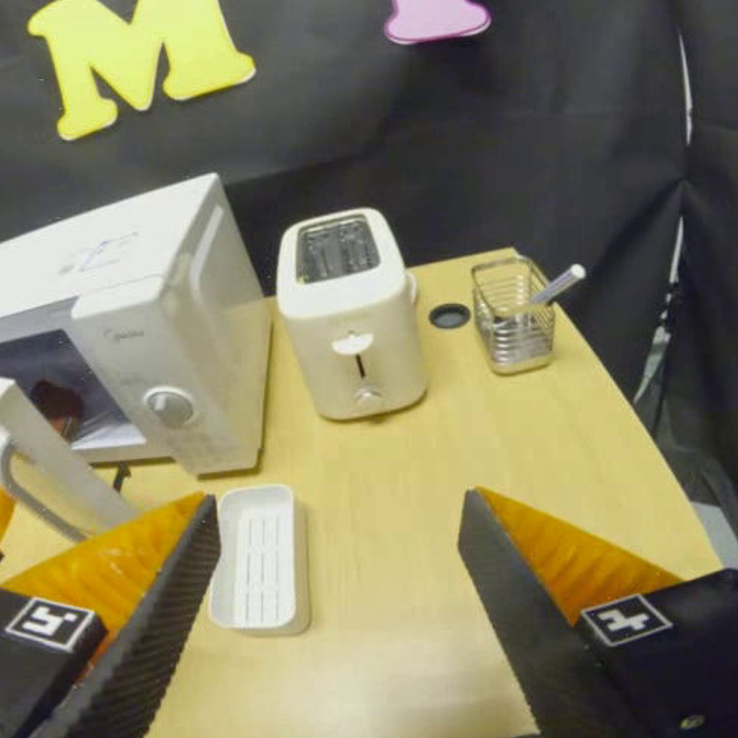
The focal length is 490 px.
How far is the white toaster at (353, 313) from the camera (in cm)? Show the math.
Real size ~ 12.0 cm
Opposite edges: (284, 329), (413, 301)
Size in the image = sqrt((413 - 284)**2 + (329 - 301)**2) = 132 px
Depth = focal length * real size / size in the image = 490 * 12.0 / 132 = 44.5 cm
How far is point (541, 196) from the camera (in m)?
0.739
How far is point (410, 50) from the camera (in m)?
0.625
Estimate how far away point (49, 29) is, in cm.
58.9
